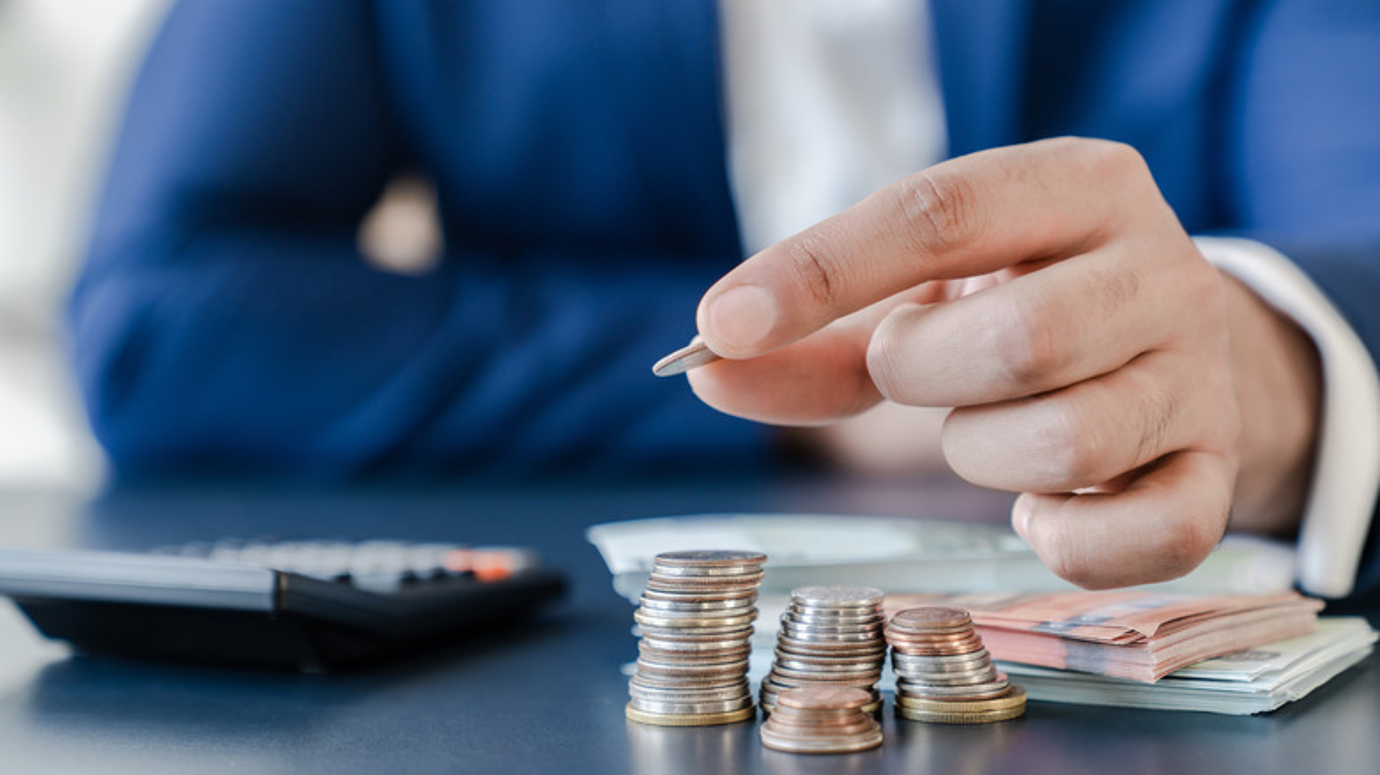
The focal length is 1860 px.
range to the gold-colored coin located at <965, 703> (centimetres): 36.3
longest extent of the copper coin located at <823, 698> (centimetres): 1.8
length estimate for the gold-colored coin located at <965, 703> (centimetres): 2.5
